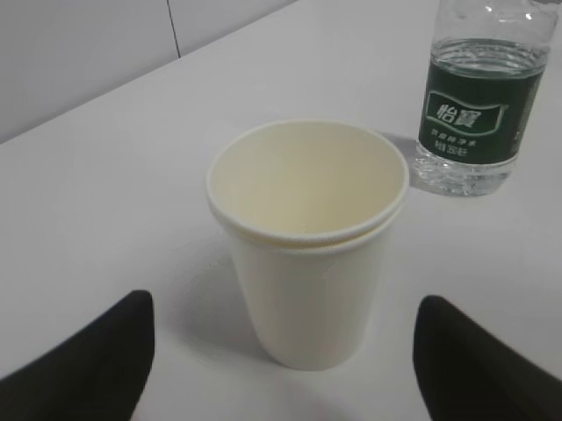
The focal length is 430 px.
Tell me the up/down offset of the cup relative to the end effector's line of sight in the wrist image.
Answer: Target offset 0.6 inches up.
How far in front of the end effector tip, along its axis, is the bottle?
Answer: Approx. 5.5 inches.
Teleop check — nudging the hand 1.3 inches forward, would it still be short of the cup? Yes or no?
Answer: No
Determine the left-right offset of the bottle from the fingertips.
Answer: Close to 4.2 inches right.
How far left/right must the TCP travel to sit in line with the cup?
Answer: It's 0.2 inches right.
